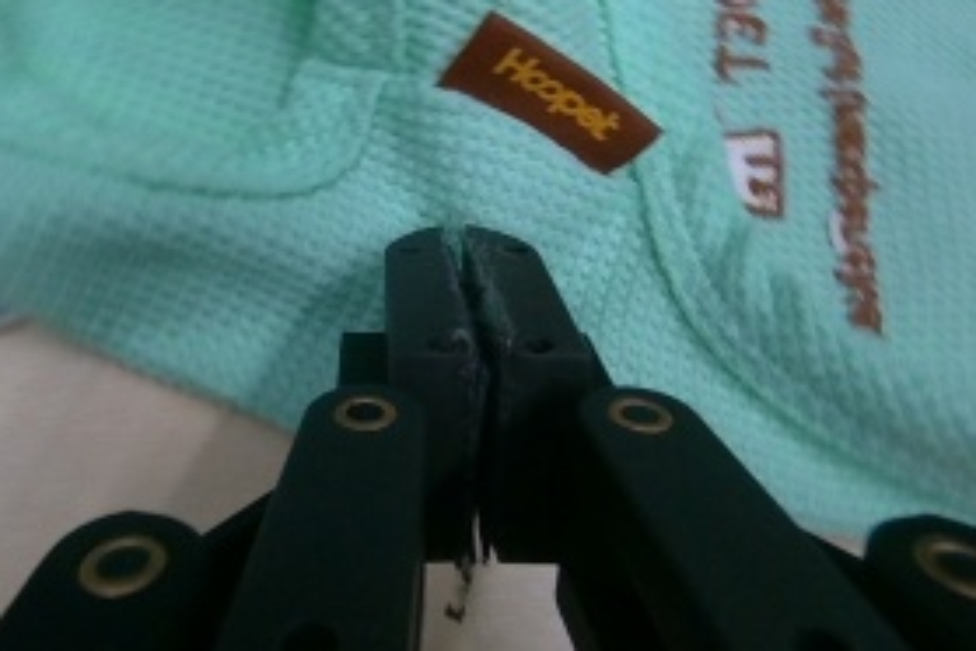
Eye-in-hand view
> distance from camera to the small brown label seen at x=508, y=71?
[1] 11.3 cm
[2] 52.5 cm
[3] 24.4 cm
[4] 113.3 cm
1
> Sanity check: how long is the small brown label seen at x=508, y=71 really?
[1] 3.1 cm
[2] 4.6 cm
1
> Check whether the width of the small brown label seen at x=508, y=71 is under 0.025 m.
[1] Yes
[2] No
1
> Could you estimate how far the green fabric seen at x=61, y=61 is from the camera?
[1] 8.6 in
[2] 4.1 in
2
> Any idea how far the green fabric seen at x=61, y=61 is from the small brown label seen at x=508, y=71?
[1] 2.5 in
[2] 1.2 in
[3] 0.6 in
1
